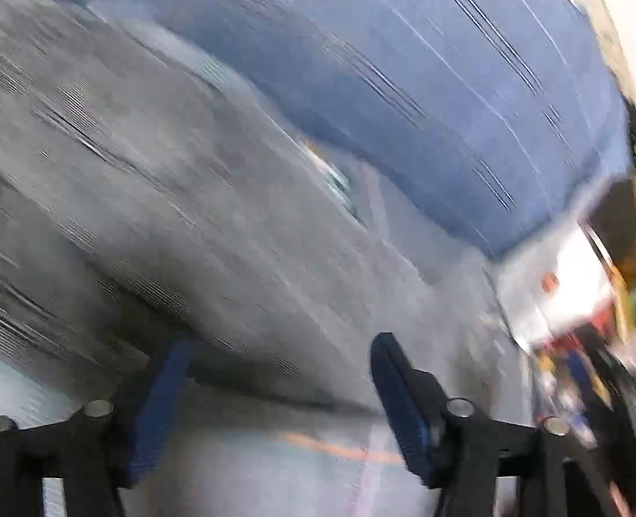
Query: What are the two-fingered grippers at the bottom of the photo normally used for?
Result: Grasping and moving objects
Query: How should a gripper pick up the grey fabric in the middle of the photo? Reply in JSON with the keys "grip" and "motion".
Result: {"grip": "pinch a fold or edge of the fabric", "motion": "lift slowly so it does not slip or snag"}
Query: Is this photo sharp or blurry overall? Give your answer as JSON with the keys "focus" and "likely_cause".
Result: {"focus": "blurry", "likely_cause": "motion of the camera or scene"}
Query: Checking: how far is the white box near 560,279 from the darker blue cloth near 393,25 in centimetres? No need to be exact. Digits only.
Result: 54
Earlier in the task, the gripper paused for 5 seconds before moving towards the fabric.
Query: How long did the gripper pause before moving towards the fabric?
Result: The gripper paused for 5 seconds.
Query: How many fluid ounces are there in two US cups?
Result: There are 16 US fluid ounces in two US cups.
